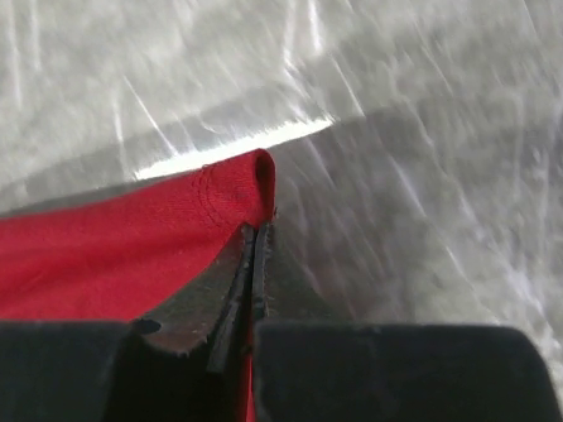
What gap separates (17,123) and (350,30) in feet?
0.638

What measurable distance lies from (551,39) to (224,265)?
13.4 centimetres

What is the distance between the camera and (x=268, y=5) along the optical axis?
0.197 m

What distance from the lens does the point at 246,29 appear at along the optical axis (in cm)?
20.3

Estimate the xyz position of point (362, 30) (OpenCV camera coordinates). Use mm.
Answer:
(31, -69, 185)

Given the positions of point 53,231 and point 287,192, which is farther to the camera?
point 53,231

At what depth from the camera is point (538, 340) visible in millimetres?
189

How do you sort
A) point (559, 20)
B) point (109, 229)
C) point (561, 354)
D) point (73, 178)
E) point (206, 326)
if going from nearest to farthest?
point (206, 326), point (559, 20), point (561, 354), point (109, 229), point (73, 178)

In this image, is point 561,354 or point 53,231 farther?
point 53,231

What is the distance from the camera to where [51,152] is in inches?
10.46

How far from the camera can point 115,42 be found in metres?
0.231

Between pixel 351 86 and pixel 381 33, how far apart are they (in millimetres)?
23

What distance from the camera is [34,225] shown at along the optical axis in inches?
10.48

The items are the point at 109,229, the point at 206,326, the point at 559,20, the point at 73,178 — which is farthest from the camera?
the point at 73,178

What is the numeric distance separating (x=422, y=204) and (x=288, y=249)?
0.204ft

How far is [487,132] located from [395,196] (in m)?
0.042

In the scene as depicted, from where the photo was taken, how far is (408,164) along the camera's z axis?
19.1 centimetres

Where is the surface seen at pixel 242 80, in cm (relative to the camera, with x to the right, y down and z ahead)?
(-1.7, -5.6, 21.0)

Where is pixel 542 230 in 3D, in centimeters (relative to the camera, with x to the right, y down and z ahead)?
(9.3, 0.7, 17.9)

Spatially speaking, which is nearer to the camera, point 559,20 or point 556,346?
point 559,20

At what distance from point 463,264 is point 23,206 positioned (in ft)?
0.786

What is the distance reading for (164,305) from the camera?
3.49 inches

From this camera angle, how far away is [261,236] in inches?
5.23
